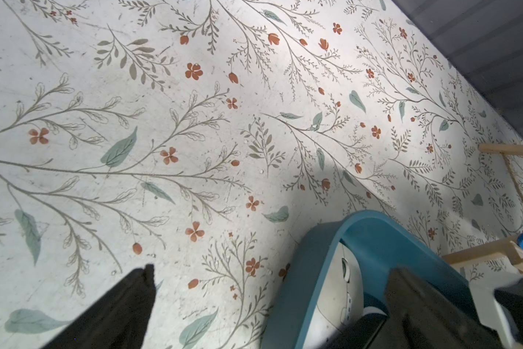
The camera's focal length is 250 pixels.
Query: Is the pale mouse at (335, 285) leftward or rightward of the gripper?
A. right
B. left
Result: A
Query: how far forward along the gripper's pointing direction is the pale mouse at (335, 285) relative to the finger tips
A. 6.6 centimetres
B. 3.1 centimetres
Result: A
